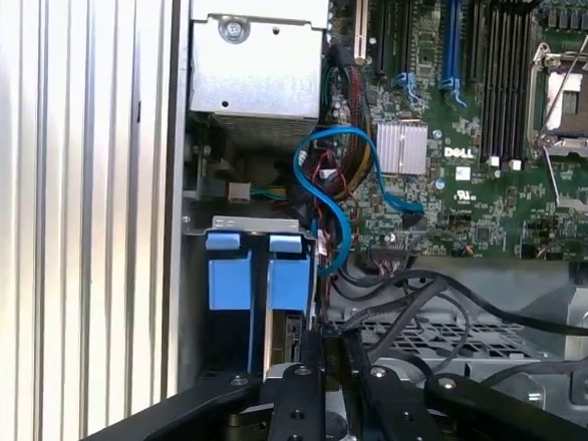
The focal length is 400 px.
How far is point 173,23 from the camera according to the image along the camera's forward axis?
0.18 meters

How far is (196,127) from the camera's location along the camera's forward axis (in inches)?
8.30

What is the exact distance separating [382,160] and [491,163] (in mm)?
92

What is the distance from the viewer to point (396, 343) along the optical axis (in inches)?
11.84

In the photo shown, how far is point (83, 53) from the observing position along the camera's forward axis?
0.34 meters

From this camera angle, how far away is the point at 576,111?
35.5 cm

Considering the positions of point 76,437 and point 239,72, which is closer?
point 239,72

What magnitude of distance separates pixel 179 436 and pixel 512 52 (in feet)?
1.28

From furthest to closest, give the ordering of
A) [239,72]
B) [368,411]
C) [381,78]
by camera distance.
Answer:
1. [381,78]
2. [239,72]
3. [368,411]

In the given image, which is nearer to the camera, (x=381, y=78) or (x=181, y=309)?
(x=181, y=309)

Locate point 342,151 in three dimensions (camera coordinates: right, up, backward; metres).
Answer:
(0.038, 0.054, -0.314)

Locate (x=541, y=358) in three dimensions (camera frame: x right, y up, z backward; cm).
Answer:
(17.9, -10.0, -28.1)

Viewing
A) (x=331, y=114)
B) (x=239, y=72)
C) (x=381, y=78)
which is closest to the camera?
(x=239, y=72)

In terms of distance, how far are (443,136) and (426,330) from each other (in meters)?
0.17

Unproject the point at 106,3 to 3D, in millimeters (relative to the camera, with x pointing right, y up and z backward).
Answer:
(-161, 188, -343)

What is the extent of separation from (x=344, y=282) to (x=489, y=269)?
14.0 centimetres

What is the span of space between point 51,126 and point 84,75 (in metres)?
0.05

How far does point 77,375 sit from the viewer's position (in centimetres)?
34.7

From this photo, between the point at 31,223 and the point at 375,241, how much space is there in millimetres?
297

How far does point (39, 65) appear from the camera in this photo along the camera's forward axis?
0.34m

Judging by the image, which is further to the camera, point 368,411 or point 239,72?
point 239,72

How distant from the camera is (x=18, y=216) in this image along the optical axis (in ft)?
1.11

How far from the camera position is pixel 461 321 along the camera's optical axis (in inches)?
14.33
